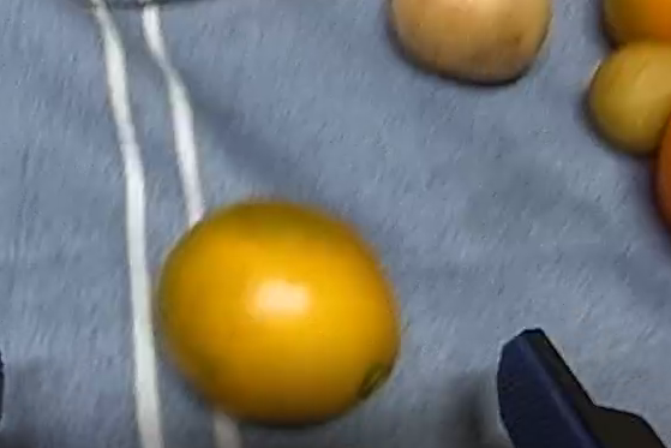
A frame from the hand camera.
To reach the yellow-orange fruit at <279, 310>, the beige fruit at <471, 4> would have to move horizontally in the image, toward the left.
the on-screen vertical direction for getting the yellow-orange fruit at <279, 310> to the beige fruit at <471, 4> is up
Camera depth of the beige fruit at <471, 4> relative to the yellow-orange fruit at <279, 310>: farther.
